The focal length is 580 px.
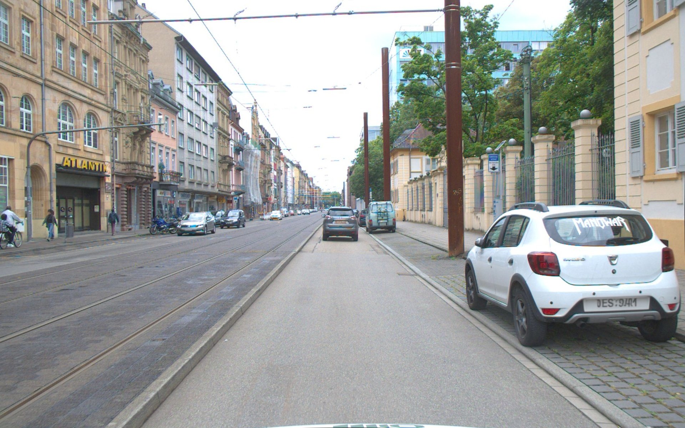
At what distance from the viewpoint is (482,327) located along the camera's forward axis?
786 cm

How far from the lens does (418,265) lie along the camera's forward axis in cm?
1662

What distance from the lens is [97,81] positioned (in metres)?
40.0

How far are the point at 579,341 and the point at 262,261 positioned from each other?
412 inches

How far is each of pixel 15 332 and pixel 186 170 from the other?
5758 centimetres

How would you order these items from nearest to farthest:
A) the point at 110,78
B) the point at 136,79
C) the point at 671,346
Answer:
the point at 671,346 → the point at 110,78 → the point at 136,79

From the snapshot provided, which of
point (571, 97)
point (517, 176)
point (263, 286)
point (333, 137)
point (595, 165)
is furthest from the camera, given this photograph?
point (333, 137)

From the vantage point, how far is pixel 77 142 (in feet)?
120

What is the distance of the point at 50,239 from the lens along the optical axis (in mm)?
30736

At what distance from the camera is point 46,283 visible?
11.7 meters

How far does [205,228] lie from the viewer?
37486 millimetres

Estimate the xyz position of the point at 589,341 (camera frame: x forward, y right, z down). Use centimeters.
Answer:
(668, 280, 145)

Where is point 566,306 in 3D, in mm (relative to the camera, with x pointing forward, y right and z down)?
(6159, 2331, 973)

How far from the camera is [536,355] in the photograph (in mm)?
6301

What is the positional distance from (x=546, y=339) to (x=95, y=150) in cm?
3777

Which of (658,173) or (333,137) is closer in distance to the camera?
(658,173)

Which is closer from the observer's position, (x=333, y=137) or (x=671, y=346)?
(x=671, y=346)

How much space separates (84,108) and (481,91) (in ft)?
93.3

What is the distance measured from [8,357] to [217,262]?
1030cm

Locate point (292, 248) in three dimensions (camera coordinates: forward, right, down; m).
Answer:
(21.39, -2.08, 1.35)

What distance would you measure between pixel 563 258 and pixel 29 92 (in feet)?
105

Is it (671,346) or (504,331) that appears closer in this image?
(671,346)

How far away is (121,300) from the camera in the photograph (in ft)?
30.6
